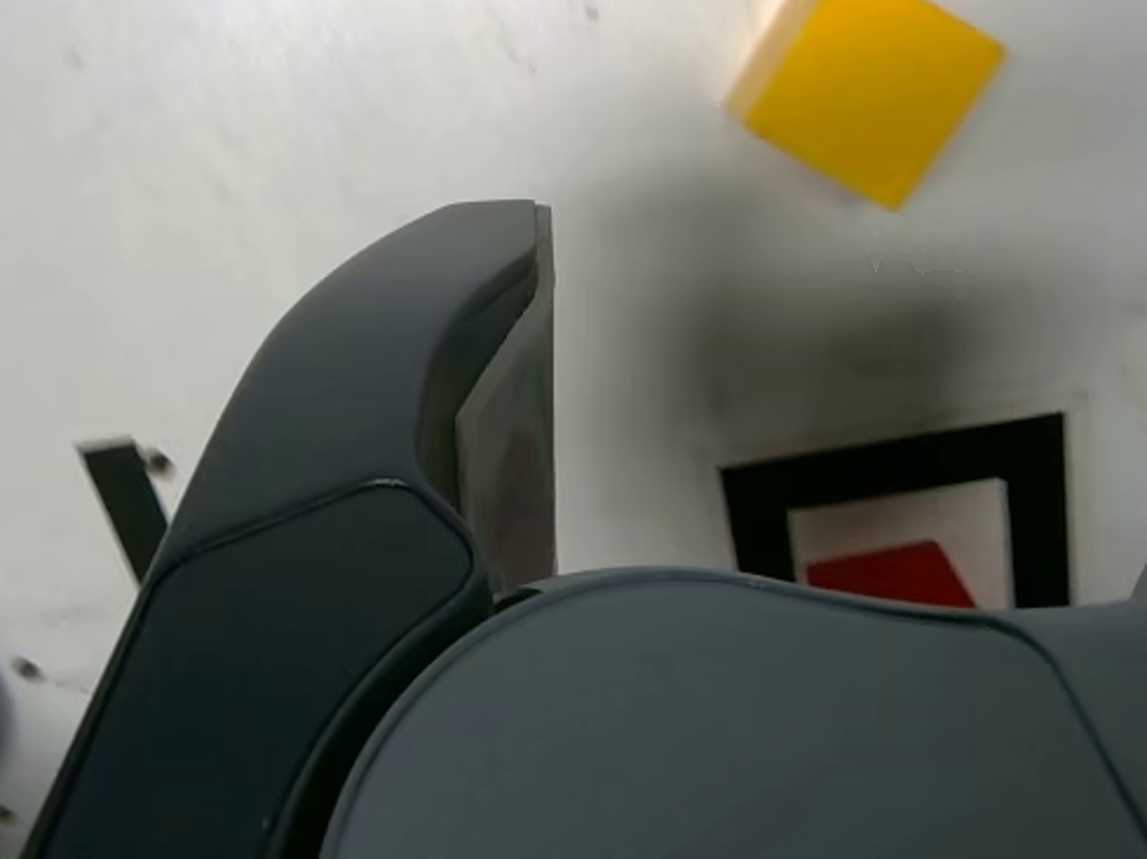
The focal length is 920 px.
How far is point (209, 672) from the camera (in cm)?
6.5
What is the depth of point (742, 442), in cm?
26.6
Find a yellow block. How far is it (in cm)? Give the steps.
Location: (866, 73)
Endpoints: (772, 25), (951, 132)
Apparent size = sqrt((951 - 772)^2 + (132 - 25)^2) = 209 px
Actual size ≈ 4.8 cm
Depth = focal length * actual size / apparent size = 920 * 4.8 / 209 = 21.1 cm
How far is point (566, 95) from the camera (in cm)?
23.6
